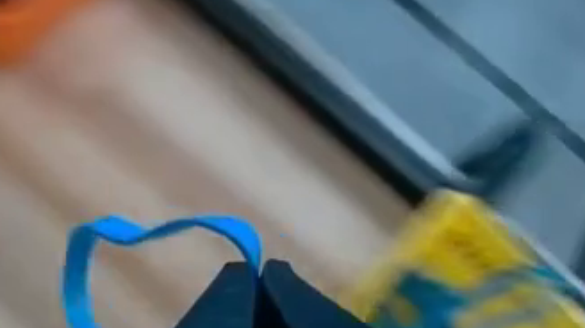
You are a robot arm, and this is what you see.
[request] How far into the scene is the spot at pixel (16, 245), counting from the camera in cm?
[reply] I'd say 23.4cm.
[request] Estimate the distance that separates the spot at pixel (16, 245) and the spot at pixel (143, 125). Answer in cm.
[reply] Best guess: 8.7cm.
[request] Let me know the depth of the spot at pixel (377, 22). Answer in cm.
[reply] About 156.9cm.
[request] Would you say the spot at pixel (371, 120) lies more than 14cm from where the camera is?
[reply] Yes.
[request] So which is further, the spot at pixel (289, 287) or the spot at pixel (2, 245)?
[reply] The spot at pixel (2, 245), it's more distant.
